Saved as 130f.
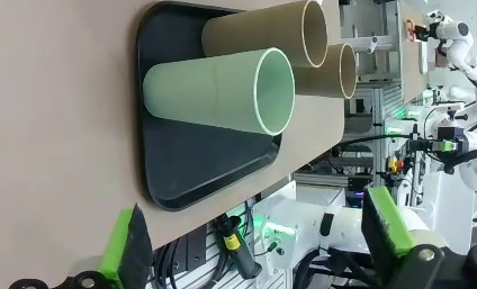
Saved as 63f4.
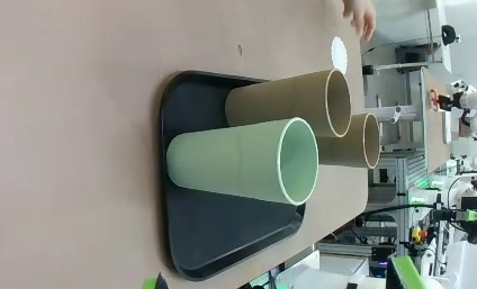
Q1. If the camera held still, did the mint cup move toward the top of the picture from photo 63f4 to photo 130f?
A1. Yes

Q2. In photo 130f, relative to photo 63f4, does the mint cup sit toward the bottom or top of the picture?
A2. Top

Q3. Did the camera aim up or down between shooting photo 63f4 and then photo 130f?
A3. Down

